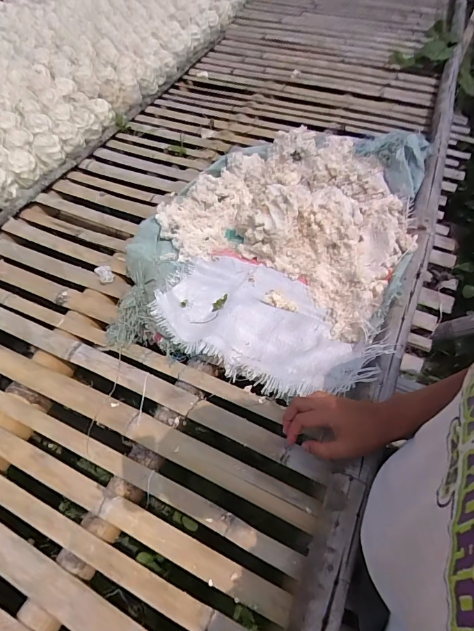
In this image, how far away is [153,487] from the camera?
1.933 ft

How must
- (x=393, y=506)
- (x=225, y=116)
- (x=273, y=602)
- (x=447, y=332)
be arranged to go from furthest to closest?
(x=225, y=116)
(x=447, y=332)
(x=273, y=602)
(x=393, y=506)

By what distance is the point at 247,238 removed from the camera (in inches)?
33.50

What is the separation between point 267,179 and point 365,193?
230 mm

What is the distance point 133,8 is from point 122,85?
86.2 centimetres

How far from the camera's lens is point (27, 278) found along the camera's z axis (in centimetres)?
88.6

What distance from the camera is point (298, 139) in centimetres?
91.6

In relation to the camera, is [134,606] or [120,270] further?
[120,270]

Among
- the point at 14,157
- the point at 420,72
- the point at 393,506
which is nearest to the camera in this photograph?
the point at 393,506

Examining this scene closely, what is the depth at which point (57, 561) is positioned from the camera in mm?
537

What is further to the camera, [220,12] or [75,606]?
[220,12]

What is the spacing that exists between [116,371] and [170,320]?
136 millimetres

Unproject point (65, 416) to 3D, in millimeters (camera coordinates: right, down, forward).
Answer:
(-313, 185, 708)

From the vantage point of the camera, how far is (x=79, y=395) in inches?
26.98

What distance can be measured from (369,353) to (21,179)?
97.9 centimetres

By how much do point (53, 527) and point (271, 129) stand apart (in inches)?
46.67

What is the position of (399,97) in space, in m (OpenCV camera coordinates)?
(0.564, -0.757, 1.381)

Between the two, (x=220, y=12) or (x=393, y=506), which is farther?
(x=220, y=12)

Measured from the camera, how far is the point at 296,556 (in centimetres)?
52.1

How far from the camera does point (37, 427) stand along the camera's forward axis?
65.6cm

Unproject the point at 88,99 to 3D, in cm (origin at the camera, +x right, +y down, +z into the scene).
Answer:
(-47.0, -68.1, 125.3)

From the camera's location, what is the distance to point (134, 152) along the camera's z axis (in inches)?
48.40

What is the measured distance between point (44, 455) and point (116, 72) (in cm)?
130.1
